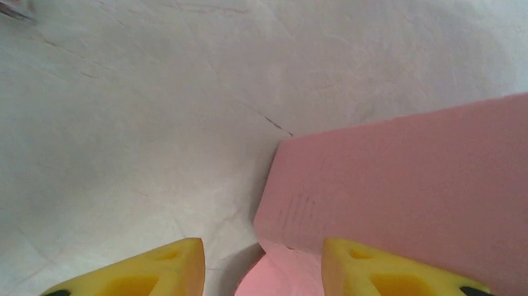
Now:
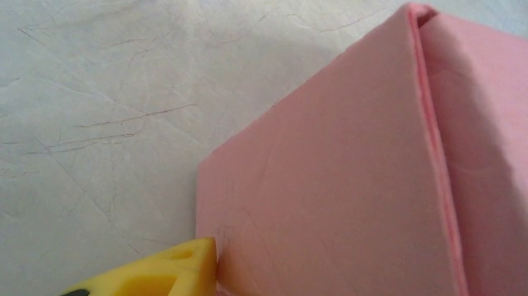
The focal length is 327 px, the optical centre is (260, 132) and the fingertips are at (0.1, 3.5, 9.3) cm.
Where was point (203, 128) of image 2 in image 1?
[295, 22]
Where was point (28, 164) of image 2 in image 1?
[164, 15]
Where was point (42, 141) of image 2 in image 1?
out of view
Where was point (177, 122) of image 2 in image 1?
[276, 10]
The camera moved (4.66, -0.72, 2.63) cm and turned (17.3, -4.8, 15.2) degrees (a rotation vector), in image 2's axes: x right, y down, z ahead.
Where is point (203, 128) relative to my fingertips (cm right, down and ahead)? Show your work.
In image 1: (295, 22)
Lens distortion: small
Without the rotation = (295, 22) rotated by (-17.3, 4.8, -15.2) degrees = (304, 115)
Shift in x = 304 - 203 = 101 px
Pixels from centre = 304 - 260 = 44 px
Depth = (focal length * move right - pixels from centre * move ahead) / shift = (327 * 4.66 - 44 * 2.63) / 101 = (1523.82 - 115.72) / 101 = 1408.1 / 101 = 13.9 cm
Right of the camera = (x - centre x) * depth / focal length = (203 - 260) * 13.9 / 327 = -2.4 cm
Down from the camera = (y - centre y) * depth / focal length = (128 - 132) * 13.9 / 327 = -0.2 cm
From the fingertips = (right, down, depth) - fingertips = (-2.4, -0.2, 13.9) - (0.1, 3.5, 9.3) = (-2.5, -3.7, 4.6) cm
Between the fingers? no
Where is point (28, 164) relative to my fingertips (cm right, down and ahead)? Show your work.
In image 1: (164, 15)
Lens distortion: small
Without the rotation = (164, 15) rotated by (-17.3, 4.8, -15.2) degrees = (184, 142)
Shift in x = 184 - 28 = 156 px
Pixels from centre = 184 - 260 = -76 px
Depth = (focal length * move right - pixels from centre * move ahead) / shift = (327 * 4.66 - (-76) * 2.63) / 156 = (1523.82 - (-199.88)) / 156 = 1723.7 / 156 = 11.0 cm
Right of the camera = (x - centre x) * depth / focal length = (28 - 260) * 11.0 / 327 = -7.8 cm
Down from the camera = (y - centre y) * depth / focal length = (164 - 132) * 11.0 / 327 = 1.1 cm
From the fingertips = (right, down, depth) - fingertips = (-7.8, 1.1, 11.0) - (0.1, 3.5, 9.3) = (-7.9, -2.4, 1.7) cm
Between the fingers? no
